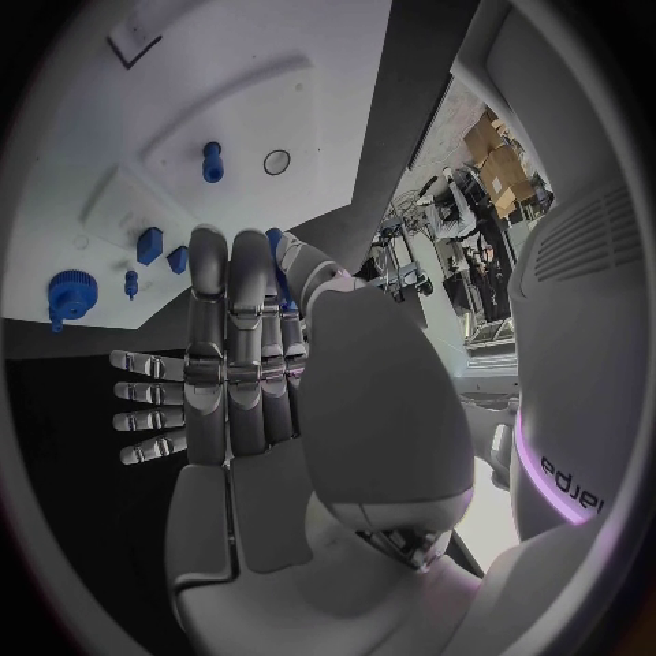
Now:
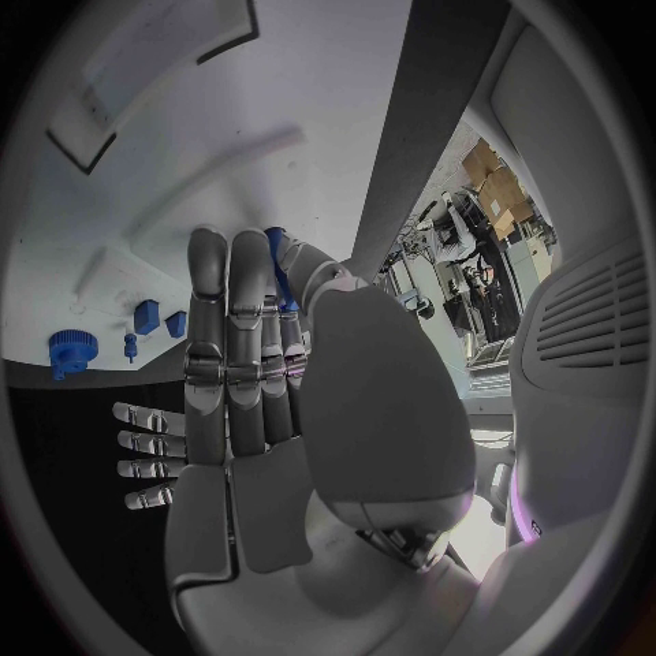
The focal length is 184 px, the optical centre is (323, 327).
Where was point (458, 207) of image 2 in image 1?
[459, 183]
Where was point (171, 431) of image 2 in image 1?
[169, 376]
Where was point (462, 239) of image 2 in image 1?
[463, 216]
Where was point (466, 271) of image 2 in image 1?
[466, 251]
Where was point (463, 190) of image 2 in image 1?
[465, 167]
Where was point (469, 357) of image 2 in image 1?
[467, 336]
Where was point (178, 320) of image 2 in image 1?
[180, 255]
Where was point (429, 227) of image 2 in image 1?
[430, 203]
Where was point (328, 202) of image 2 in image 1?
[330, 134]
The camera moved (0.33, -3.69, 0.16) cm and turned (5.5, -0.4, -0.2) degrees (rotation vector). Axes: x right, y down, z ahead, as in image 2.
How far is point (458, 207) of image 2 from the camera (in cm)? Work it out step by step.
Same point in image 1: (459, 183)
Lens distortion: too large to triangulate
Depth ≈ 200.8 cm
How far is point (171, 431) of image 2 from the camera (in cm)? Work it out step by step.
Same point in image 1: (169, 376)
Lens distortion: too large to triangulate
Depth ≈ 15.7 cm
